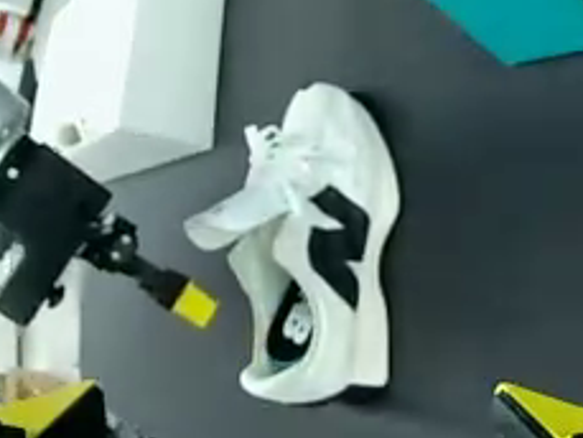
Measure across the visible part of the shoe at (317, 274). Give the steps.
Real size ≈ 24.5 cm
Endpoints: (265, 129), (359, 387)
Apparent size = √((359 − 265)² + (387 − 129)²) = 275 px
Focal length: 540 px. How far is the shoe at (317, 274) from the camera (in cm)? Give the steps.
Depth = focal length × real size ÷ apparent size = 540 × 24.5 ÷ 275 = 48.1 cm
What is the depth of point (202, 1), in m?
0.707
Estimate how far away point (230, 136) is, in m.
0.675
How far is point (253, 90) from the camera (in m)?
0.657
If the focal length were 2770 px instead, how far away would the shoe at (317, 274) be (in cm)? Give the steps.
Depth = focal length × real size ÷ apparent size = 2770 × 24.5 ÷ 275 = 246.8 cm
